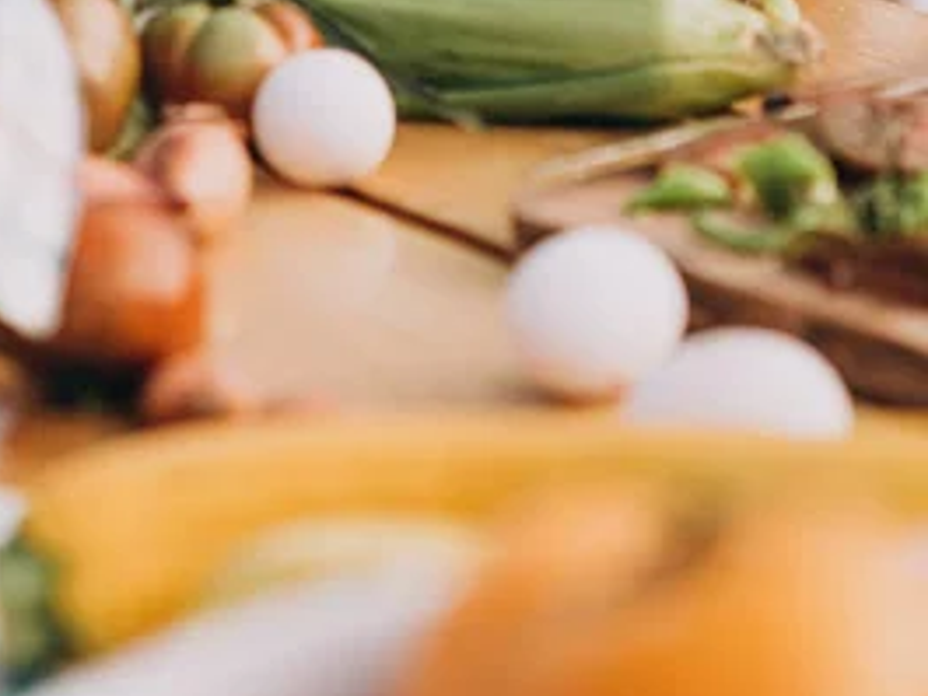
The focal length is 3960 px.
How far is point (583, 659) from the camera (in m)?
0.80
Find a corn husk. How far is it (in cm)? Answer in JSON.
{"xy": [516, 22], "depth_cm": 127.2}
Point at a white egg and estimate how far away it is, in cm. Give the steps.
Pixel: (747, 386)
Edge pixels: (639, 386), (849, 396)
Apparent size = √((849 - 639)² + (396 - 386)²) = 210 px
True size ≈ 5.4 cm
Distance = focal length · true size / apparent size = 3960 · 5.4 / 210 = 101.8 cm
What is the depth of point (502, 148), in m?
1.27
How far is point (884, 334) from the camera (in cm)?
106.7
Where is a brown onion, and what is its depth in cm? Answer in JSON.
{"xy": [96, 54], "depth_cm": 118.6}
